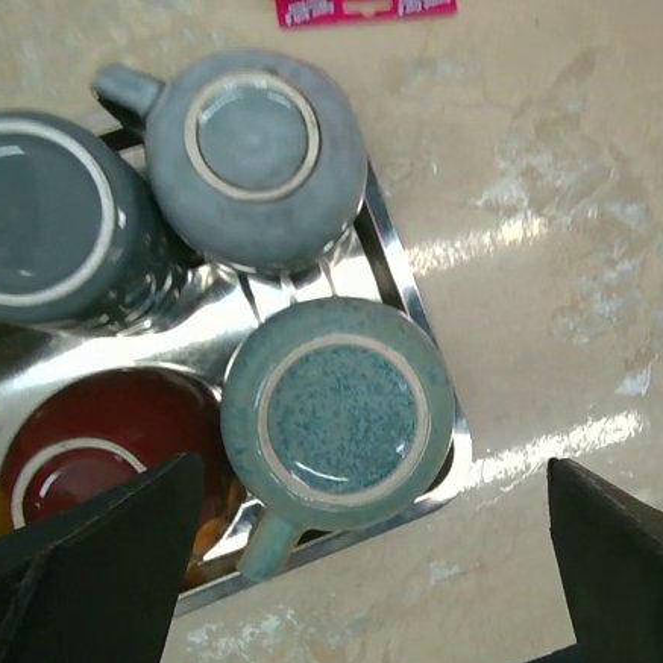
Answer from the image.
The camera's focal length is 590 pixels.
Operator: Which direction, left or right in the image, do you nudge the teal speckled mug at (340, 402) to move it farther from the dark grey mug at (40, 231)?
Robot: Right
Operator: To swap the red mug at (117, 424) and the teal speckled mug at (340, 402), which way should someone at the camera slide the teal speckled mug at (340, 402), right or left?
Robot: Left
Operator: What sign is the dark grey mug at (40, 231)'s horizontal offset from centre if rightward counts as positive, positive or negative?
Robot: Negative
